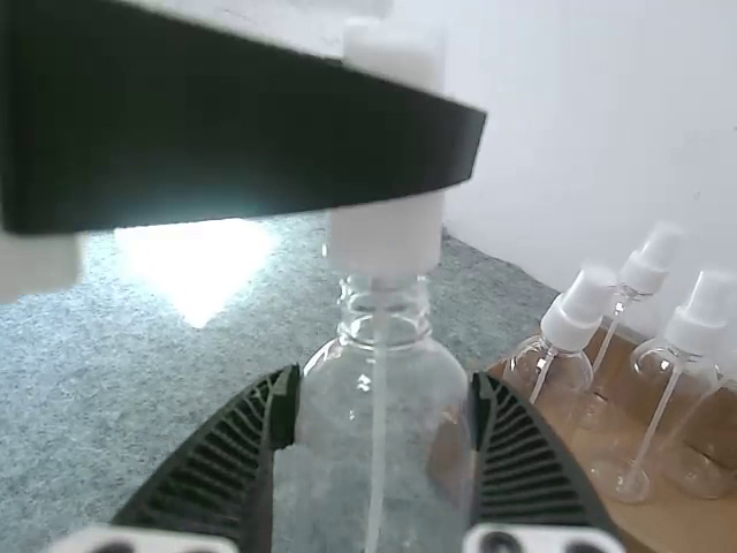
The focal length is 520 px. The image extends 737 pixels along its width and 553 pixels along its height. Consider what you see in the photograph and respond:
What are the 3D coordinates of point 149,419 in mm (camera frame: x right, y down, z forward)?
(-134, 83, 304)

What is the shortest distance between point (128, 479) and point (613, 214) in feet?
1.367

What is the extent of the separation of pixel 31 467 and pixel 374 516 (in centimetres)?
23.9

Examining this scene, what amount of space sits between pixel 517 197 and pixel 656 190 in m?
0.130

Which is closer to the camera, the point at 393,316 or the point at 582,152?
the point at 393,316

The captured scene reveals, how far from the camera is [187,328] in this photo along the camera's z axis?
383mm

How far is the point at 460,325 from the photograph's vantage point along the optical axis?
1.436 ft

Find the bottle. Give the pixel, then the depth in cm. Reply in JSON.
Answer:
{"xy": [374, 402], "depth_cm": 10.9}

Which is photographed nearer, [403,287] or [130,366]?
[403,287]

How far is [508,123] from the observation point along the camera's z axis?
1.659 ft

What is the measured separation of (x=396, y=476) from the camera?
0.112 m

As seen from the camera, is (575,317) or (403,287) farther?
(575,317)

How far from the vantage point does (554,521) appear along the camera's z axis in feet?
0.253

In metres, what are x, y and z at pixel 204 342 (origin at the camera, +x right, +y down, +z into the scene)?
(-0.125, 0.047, 0.372)

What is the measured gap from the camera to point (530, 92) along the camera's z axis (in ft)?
1.579

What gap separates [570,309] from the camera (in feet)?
0.746

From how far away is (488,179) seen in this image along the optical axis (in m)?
0.539

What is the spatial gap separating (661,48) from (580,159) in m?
0.103
